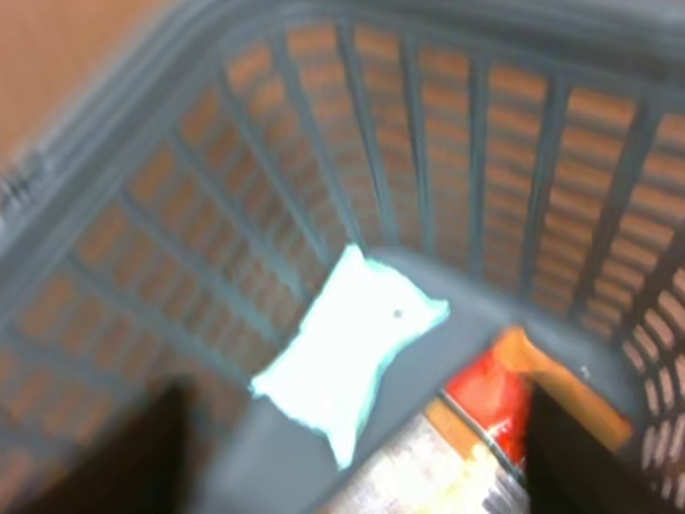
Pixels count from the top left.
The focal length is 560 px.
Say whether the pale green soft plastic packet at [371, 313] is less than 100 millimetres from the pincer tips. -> no
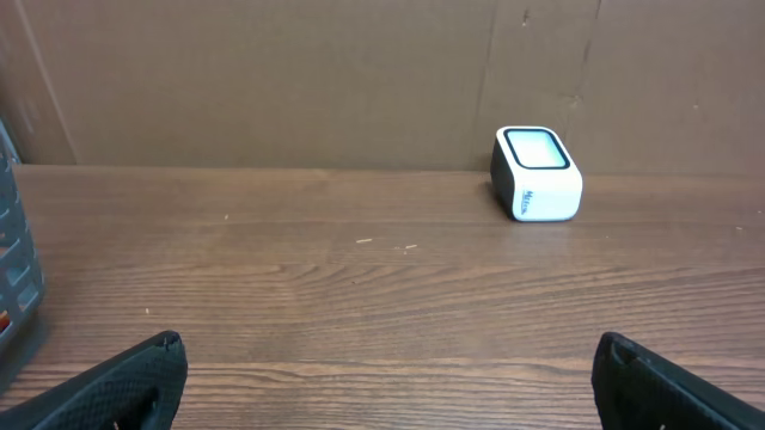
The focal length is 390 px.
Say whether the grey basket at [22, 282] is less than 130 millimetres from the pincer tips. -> no
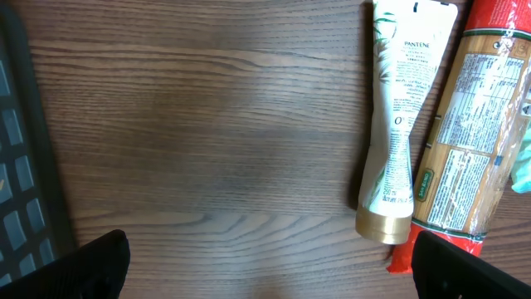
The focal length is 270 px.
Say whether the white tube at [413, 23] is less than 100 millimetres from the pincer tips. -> no
